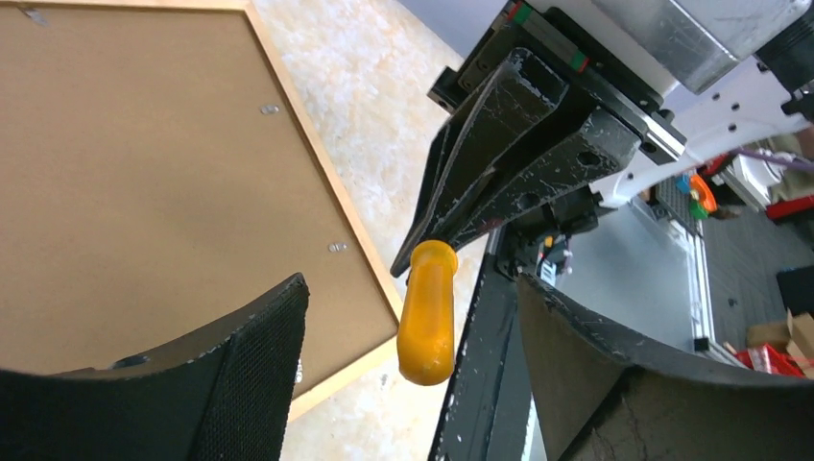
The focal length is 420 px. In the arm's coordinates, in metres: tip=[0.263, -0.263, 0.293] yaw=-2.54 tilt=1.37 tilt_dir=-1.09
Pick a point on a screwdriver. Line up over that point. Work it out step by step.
Screwdriver: pixel (425, 346)
Going straight down, the gripper lands at: (413, 284)
Offset right in the image ≈ -0.011 m, ignoring height (the point only appears right of the landing spot because of the viewpoint)
Offset up in the image ≈ -0.027 m
Image right, in the arm's axes = (cos(yaw), sin(yaw)) = (cos(-2.54), sin(-2.54)) = (-0.824, -0.566)
Image up, in the arm's axes = (-sin(yaw), cos(yaw)) = (0.566, -0.824)
Move = offset right * image right + offset up * image up = -0.011 * (-0.824, -0.566) + (-0.027) * (0.566, -0.824) = (-0.006, 0.028) m
Goal = tip + move = (0.263, -0.263) + (-0.006, 0.028) = (0.257, -0.235) m
Length of the move = sqrt((-0.006)^2 + 0.028^2) = 0.029 m
Lined up before moving (within 0.02 m)? 0.029 >= 0.02, so no
